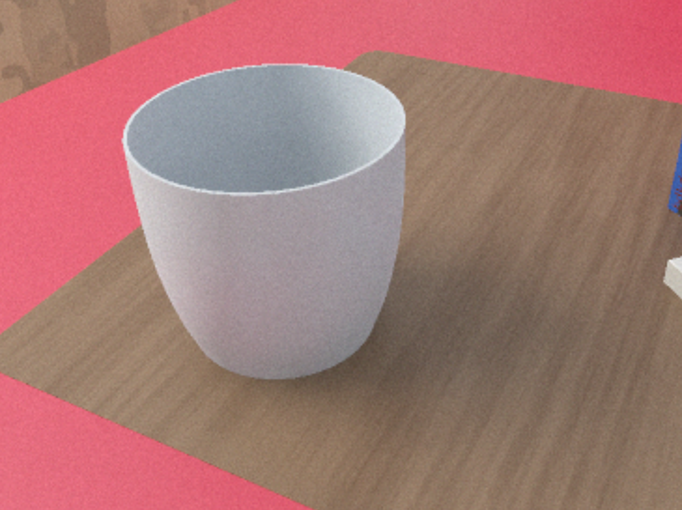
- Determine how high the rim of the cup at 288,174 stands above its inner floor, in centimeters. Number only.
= 6.9
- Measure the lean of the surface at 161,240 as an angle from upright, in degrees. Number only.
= 4
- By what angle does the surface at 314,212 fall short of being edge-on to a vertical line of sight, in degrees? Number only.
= 0
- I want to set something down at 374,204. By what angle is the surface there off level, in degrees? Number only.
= 89
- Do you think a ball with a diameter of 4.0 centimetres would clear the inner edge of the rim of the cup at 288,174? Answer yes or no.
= Yes.
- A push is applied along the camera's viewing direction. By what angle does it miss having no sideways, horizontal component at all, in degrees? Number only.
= 53
